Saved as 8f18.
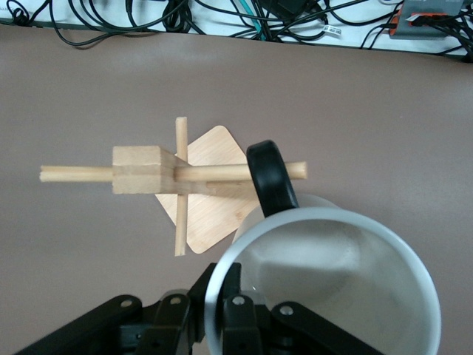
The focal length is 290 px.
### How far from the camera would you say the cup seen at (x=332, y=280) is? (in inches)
7.2

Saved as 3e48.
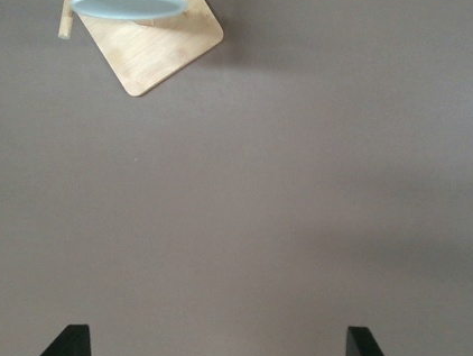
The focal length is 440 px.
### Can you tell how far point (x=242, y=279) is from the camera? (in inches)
25.6

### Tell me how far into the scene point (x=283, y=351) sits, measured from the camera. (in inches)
26.0

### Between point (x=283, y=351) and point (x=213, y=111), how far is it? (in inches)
14.8

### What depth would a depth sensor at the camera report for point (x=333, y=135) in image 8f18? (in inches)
19.3

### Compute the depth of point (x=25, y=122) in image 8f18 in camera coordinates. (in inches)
19.6

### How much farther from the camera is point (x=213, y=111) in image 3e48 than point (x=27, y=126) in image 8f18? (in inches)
4.9

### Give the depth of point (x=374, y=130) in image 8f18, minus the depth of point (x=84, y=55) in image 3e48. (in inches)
-5.6

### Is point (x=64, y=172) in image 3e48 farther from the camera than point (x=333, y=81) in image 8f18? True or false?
true

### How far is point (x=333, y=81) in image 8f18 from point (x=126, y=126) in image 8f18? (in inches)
14.5

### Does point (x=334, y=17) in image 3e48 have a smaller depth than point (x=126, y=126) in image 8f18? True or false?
false

